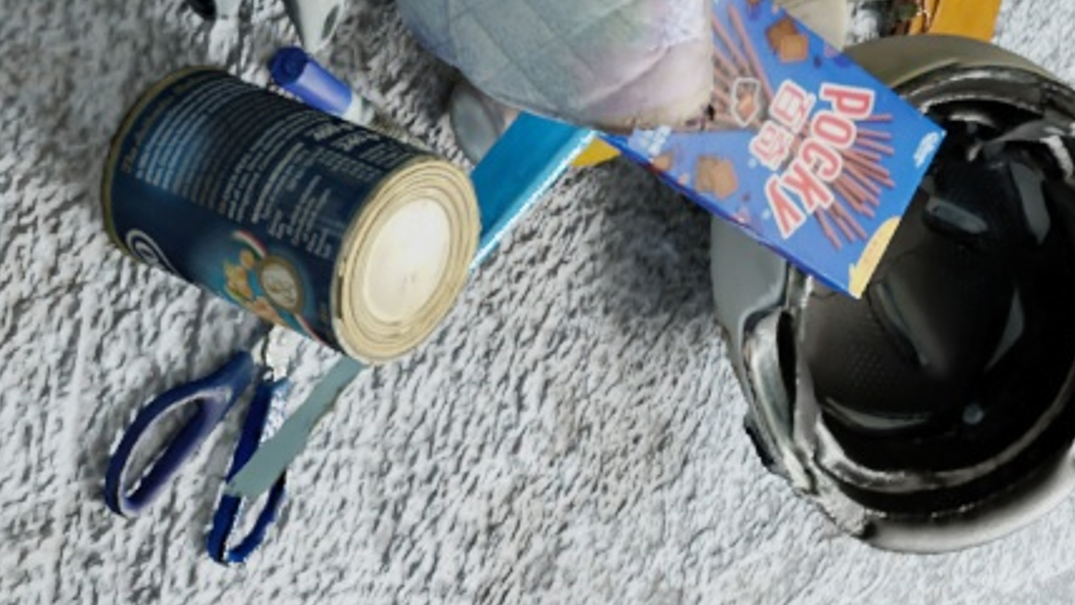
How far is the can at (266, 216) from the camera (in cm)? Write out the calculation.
Opposite edges: (112, 140), (465, 285)
Physical size ≈ 13.1 cm
Size in pixels = √((465 − 112)² + (285 − 140)²) = 382 px
Focal length ≈ 2300 px
Depth = focal length × physical size ÷ size in pixels = 2300 × 13.1 ÷ 382 = 78.9 cm
